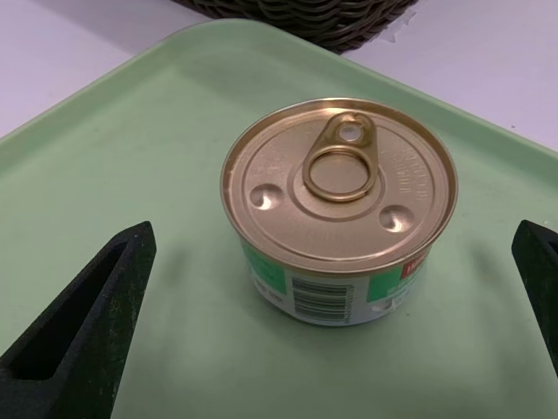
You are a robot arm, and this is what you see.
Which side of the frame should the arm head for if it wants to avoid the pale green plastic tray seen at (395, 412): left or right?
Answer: left
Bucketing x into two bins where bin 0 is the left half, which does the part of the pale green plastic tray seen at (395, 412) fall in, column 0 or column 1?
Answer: column 1
